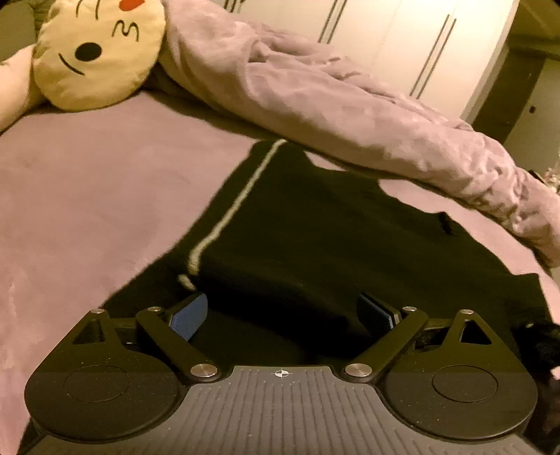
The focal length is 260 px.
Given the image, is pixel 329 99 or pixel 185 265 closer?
pixel 185 265

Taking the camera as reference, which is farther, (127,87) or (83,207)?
(127,87)

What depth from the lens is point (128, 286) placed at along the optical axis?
14.4 centimetres

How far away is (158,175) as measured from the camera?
26.8 cm

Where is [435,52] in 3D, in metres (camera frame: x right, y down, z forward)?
(1.166, -1.346, 1.354)

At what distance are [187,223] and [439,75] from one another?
7.069 ft

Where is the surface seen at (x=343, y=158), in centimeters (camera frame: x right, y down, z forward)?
(10.6, -12.5, 42.1)

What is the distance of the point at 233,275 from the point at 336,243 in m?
0.12

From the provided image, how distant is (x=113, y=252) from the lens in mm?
183

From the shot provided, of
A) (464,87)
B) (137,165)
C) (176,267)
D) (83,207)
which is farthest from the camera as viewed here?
(464,87)

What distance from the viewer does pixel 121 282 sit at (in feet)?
0.55

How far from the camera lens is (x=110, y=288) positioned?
16.1 cm

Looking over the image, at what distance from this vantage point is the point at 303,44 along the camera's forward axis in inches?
24.57

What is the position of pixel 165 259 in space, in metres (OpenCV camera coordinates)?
(-0.078, 0.018, 0.165)

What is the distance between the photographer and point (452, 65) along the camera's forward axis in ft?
4.49

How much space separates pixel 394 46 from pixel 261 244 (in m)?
2.02

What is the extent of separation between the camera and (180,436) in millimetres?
38

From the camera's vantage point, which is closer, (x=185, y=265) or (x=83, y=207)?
(x=185, y=265)

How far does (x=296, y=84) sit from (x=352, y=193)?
8.19 inches

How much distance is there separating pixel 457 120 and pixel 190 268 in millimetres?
1281

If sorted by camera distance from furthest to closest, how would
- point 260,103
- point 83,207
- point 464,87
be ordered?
point 464,87 → point 260,103 → point 83,207

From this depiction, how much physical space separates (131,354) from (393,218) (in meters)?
0.33

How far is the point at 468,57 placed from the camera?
4.171ft
